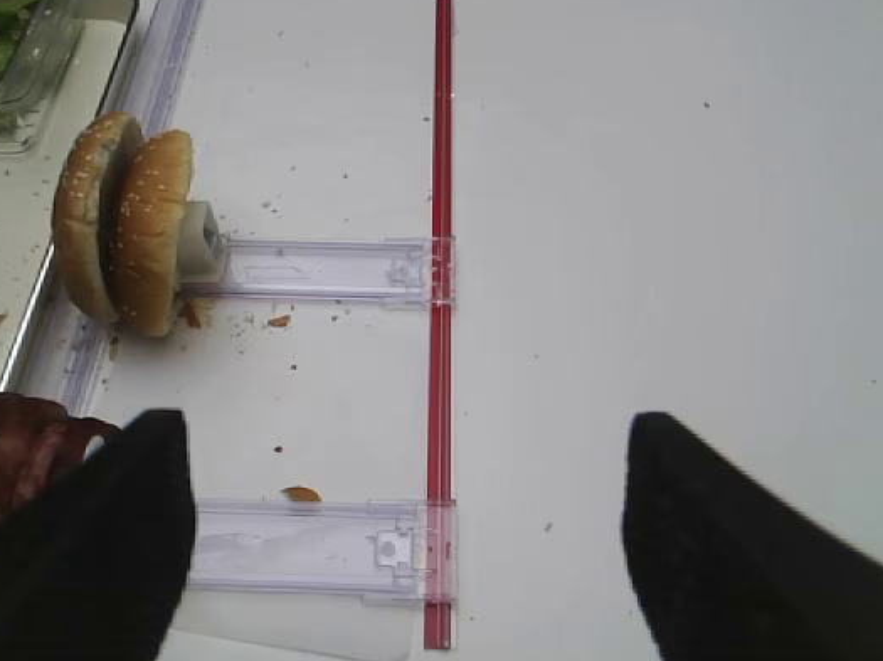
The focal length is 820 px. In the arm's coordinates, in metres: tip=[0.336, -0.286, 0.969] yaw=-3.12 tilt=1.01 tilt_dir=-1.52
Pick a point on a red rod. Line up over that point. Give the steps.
Red rod: pixel (441, 411)
Spot straight below the gripper: below the picture
Gap right in the picture ≈ 0.005 m
Gap up in the picture ≈ 0.114 m
Picture right, in the arm's axes = (cos(yaw), sin(yaw)) = (cos(-3.12), sin(-3.12)) = (-1.000, -0.022)
Picture up, in the arm's axes = (-sin(yaw), cos(yaw)) = (0.022, -1.000)
Move = gap right × picture right + gap up × picture up = 0.005 × (-1.000, -0.022) + 0.114 × (0.022, -1.000) = (-0.002, -0.114) m
New position = tip + move = (0.336, -0.286) + (-0.002, -0.114) = (0.334, -0.400) m
Distance to move = √((-0.002)² + (-0.114)²) = 0.114 m
Lined up to begin with (within 0.02 m)? 0.114 ≥ 0.02, so no
